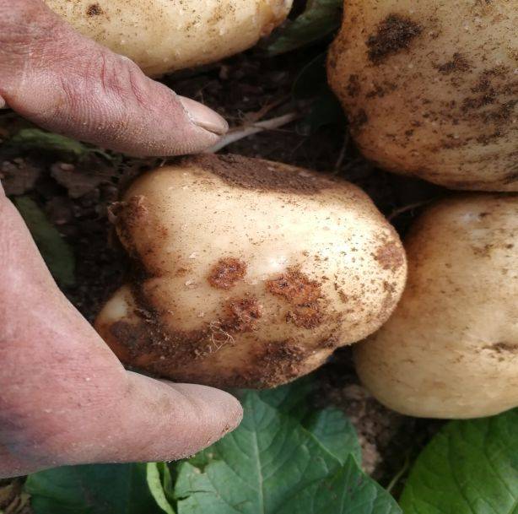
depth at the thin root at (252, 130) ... 27.7 centimetres
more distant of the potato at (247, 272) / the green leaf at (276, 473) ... the green leaf
